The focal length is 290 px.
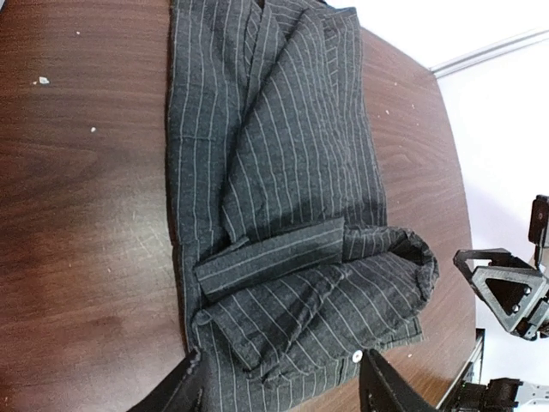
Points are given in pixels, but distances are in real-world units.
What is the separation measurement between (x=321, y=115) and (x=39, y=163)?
0.225 m

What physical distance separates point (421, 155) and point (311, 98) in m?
0.295

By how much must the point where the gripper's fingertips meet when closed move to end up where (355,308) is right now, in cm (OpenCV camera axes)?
(5.0, 1.2, 9.6)

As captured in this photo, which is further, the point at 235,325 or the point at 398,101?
the point at 398,101

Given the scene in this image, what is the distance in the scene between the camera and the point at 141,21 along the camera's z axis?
0.182m

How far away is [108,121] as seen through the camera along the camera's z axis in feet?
0.539

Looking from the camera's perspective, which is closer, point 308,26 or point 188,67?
point 188,67

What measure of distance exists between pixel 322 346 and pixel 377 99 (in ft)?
1.111

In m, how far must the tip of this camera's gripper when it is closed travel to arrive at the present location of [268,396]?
0.133

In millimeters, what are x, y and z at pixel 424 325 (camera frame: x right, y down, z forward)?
(222, 172, 390)

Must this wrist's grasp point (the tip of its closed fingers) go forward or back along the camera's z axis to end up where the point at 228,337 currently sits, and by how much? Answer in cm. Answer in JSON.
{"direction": "forward", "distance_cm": 7.7}

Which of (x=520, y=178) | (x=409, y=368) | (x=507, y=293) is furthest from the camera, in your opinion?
(x=520, y=178)

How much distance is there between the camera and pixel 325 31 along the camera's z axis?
27.7 cm

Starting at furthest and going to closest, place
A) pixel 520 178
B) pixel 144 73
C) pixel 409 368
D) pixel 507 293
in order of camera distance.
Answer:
pixel 520 178, pixel 409 368, pixel 507 293, pixel 144 73

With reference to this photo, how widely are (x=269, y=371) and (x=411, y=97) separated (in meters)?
0.497

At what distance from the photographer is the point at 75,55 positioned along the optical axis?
0.486 ft

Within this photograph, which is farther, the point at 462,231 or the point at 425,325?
the point at 462,231

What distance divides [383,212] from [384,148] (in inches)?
4.25

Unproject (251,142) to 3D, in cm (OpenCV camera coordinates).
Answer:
(-2.2, -5.3, 20.5)

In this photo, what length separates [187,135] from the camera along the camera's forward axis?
0.188m

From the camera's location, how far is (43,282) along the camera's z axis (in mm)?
128

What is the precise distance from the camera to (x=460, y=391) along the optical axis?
1.530 ft

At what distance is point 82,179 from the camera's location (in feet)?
0.497

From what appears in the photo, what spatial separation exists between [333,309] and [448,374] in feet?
1.570

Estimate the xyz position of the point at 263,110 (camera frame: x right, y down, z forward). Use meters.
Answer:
(-0.014, -0.081, 0.213)

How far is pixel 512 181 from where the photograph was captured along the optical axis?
0.532 m

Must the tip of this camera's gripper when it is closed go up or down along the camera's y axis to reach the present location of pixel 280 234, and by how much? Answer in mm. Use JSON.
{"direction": "up", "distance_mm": 39}
